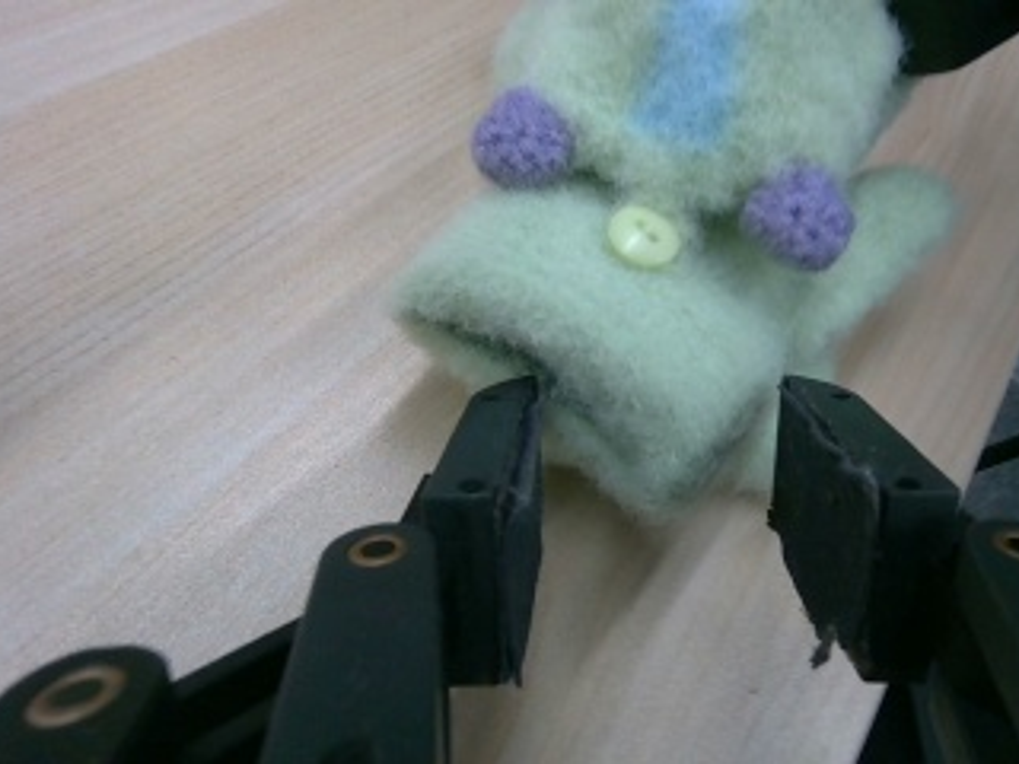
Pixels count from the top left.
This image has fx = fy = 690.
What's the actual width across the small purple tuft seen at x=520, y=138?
From the image, the width of the small purple tuft seen at x=520, y=138 is estimated at 0.6 inches.
